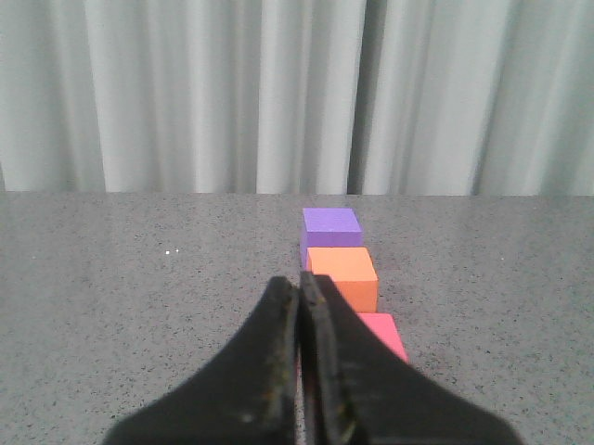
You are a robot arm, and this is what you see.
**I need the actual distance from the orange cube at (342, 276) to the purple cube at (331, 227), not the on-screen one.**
3.9in.

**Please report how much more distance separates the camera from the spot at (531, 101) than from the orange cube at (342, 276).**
12.1in.

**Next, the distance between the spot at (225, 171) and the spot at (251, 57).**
7.0in.

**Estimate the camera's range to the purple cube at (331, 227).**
19.8in.

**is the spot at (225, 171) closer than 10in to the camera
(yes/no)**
No.

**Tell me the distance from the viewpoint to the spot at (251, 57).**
26.1in.

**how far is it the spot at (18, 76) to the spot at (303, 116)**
15.9in.

